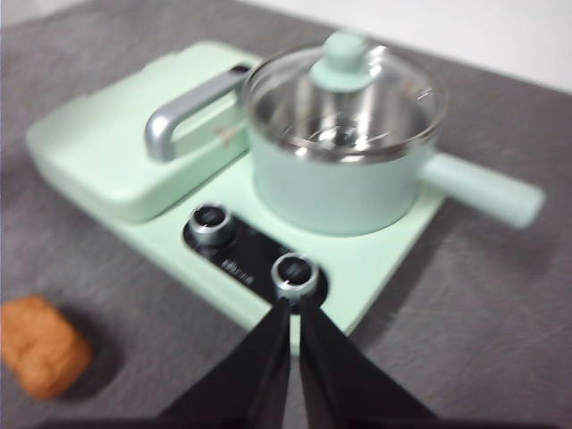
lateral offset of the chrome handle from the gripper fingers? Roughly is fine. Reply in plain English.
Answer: For the chrome handle: 101 mm to the left.
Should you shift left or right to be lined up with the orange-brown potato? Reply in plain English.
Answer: Confirmed: left.
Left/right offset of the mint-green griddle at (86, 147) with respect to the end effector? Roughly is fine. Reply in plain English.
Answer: Best guess: 185 mm to the left.
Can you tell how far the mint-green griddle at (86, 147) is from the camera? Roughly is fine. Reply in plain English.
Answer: 361 mm from the camera.
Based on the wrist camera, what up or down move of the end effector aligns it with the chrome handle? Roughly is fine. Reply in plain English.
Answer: It's 27 mm up.
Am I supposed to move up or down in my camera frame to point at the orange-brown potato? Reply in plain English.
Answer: Down, in its own frame.
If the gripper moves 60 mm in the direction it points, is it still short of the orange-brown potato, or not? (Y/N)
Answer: Y
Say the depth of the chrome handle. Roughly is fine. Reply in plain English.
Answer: 330 mm, roughly.
